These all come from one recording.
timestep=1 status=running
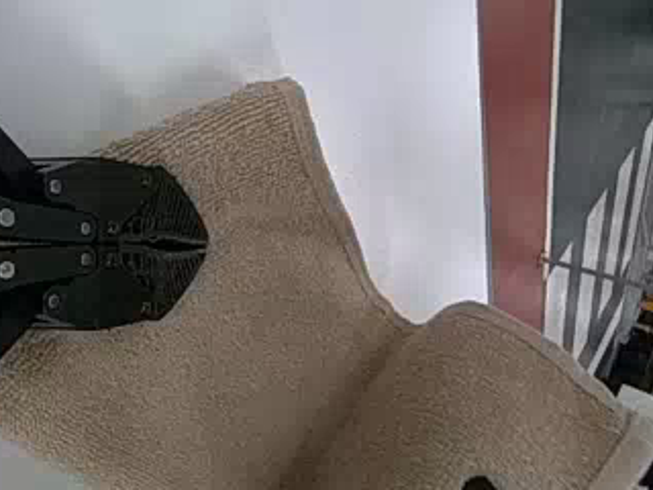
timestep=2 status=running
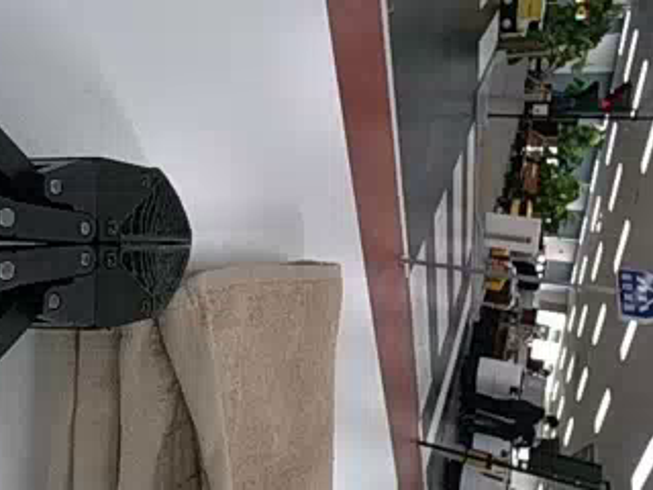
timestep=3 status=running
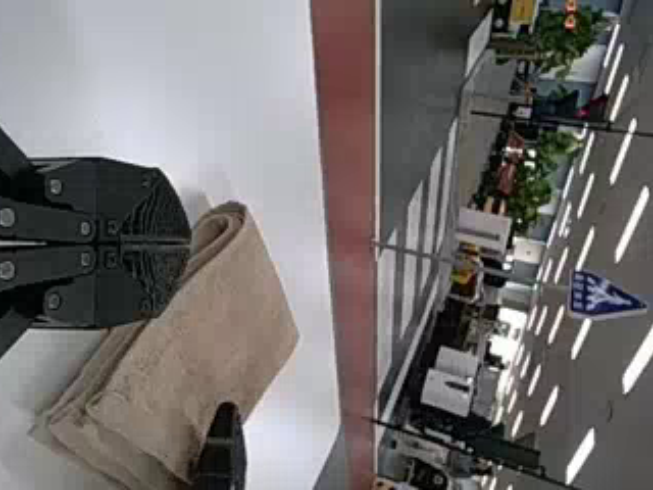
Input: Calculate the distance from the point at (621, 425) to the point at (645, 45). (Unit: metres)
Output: 7.18 meters
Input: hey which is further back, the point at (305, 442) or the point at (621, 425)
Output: The point at (621, 425)
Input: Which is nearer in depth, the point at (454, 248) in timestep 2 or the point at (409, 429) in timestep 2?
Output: The point at (409, 429) in timestep 2
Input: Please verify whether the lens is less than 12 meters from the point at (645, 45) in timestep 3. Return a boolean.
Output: True
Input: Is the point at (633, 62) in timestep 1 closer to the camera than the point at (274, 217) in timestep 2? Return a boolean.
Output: False
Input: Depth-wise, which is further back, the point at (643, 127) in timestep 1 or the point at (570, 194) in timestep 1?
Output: The point at (643, 127) in timestep 1
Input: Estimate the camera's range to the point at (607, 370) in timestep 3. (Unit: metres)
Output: 5.74 meters
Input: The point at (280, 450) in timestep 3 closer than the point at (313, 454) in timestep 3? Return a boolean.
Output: True
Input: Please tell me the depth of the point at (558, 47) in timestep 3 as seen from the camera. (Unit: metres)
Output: 7.73 meters
